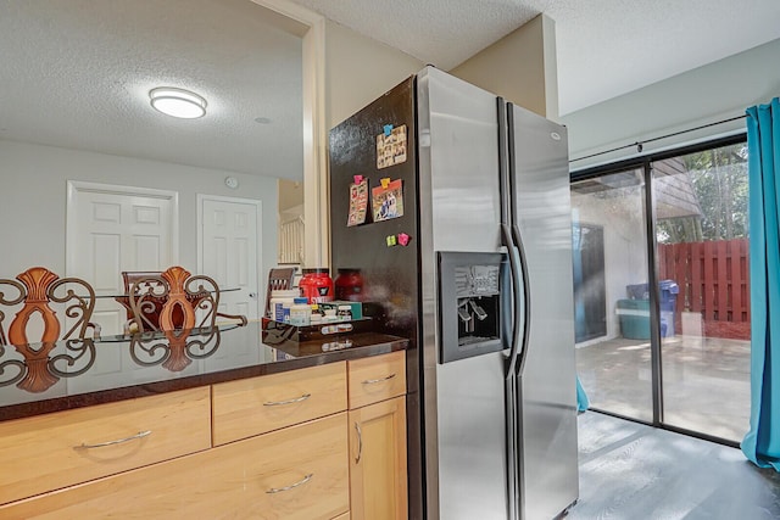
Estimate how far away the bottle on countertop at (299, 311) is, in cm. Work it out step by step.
Endpoints: (300, 296), (300, 326)
Physical size ≈ 11.3 cm
Apparent size = 326 - 296 = 30 px
Focal length ≈ 390 px
Depth = focal length * physical size / apparent size = 390 * 11.3 / 30 = 146.9 cm
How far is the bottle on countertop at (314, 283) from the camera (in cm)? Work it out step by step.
Endpoints: (316, 267), (316, 303)
Physical size ≈ 16.8 cm
Apparent size = 303 - 267 = 36 px
Depth = focal length * physical size / apparent size = 390 * 16.8 / 36 = 182.0 cm
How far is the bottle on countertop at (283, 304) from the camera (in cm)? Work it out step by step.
Endpoints: (268, 303), (305, 303)
Physical size ≈ 15.8 cm
Apparent size = 305 - 268 = 37 px
Depth = focal length * physical size / apparent size = 390 * 15.8 / 37 = 166.5 cm
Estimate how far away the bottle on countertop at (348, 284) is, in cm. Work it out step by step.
Endpoints: (348, 268), (348, 300)
Physical size ≈ 15.3 cm
Apparent size = 300 - 268 = 32 px
Depth = focal length * physical size / apparent size = 390 * 15.3 / 32 = 186.5 cm
